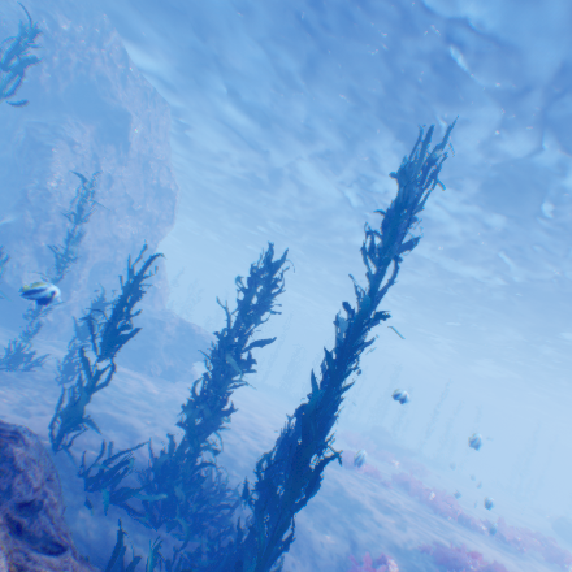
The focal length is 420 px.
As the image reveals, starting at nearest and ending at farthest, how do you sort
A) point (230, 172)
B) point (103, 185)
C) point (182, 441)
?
point (182, 441) < point (103, 185) < point (230, 172)

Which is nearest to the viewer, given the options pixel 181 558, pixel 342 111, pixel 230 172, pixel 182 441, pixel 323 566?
pixel 181 558

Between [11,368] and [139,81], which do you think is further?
[139,81]

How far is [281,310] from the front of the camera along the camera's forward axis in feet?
260

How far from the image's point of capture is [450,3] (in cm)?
1104

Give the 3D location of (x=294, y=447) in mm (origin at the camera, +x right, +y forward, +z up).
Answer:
(153, 6823, -2790)

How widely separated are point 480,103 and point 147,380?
1616 centimetres

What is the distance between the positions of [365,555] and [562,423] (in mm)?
70415

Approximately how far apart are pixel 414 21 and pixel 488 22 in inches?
75.7

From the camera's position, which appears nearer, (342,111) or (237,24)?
(237,24)

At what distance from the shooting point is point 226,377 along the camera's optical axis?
8.29 metres

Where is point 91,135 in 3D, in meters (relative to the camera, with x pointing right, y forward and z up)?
(-7.89, 18.32, 5.97)

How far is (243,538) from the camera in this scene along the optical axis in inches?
267

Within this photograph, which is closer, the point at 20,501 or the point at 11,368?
the point at 20,501

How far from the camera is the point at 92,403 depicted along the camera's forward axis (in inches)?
439

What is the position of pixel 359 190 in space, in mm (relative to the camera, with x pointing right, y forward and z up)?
(3825, 21955, 4744)

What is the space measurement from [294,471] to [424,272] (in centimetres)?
2469

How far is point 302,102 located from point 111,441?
14.5m

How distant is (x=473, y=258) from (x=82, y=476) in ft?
71.6

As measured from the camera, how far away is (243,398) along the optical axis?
26563mm

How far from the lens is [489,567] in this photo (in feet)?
33.6

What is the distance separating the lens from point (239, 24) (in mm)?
15125

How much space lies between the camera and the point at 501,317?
3013cm
